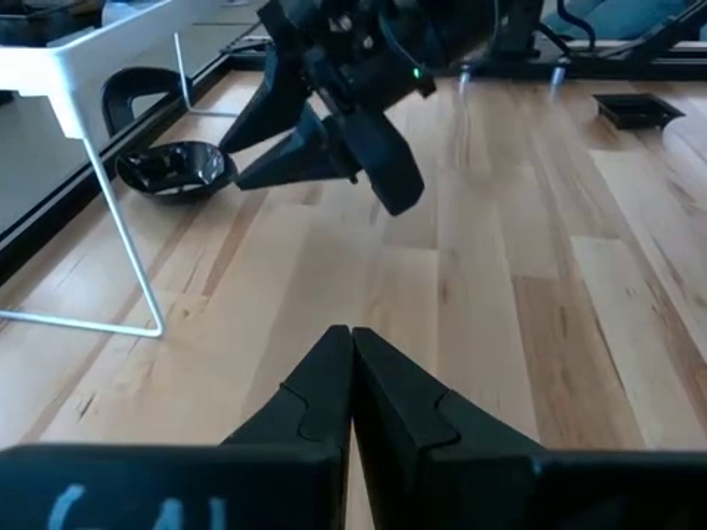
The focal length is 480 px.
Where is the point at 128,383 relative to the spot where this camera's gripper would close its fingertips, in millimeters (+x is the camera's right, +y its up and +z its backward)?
(-117, -41, -127)

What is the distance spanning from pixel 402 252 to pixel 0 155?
2.852 metres

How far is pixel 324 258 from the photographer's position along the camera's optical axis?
1.064ft

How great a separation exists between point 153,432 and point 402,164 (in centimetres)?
18.8

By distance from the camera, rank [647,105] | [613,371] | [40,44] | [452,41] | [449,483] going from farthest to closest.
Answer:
[647,105]
[452,41]
[613,371]
[40,44]
[449,483]

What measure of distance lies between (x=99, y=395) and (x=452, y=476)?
0.754ft

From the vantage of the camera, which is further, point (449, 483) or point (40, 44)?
point (40, 44)

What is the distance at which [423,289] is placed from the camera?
30.1cm

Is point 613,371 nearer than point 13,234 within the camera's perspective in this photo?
Yes

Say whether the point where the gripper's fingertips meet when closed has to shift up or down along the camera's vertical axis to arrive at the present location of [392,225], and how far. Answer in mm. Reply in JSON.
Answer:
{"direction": "up", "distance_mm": 49}

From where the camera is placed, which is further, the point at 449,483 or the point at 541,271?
the point at 541,271

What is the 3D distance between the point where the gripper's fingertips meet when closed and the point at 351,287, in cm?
19.1

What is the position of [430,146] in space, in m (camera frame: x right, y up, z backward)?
(0.073, 0.114, -0.470)

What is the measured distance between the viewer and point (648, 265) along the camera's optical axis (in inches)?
12.73

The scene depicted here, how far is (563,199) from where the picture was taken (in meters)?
0.390

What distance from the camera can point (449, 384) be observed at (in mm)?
243

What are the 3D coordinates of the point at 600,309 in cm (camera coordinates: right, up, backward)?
(14.3, -2.6, -28.9)

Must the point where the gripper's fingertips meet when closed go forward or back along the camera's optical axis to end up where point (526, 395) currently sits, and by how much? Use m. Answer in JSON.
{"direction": "forward", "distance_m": 0.130}

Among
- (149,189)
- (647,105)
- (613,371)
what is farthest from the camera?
(647,105)

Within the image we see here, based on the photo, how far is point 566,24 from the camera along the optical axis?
25.50 inches

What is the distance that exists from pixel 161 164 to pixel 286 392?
0.369m

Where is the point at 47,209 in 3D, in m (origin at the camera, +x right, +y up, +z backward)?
(-0.228, 0.041, -0.336)

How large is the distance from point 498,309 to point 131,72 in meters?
0.451

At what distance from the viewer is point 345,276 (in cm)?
31.0

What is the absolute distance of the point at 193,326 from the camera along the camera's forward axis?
271 mm

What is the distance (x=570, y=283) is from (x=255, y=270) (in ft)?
0.656

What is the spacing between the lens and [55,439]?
0.210 meters
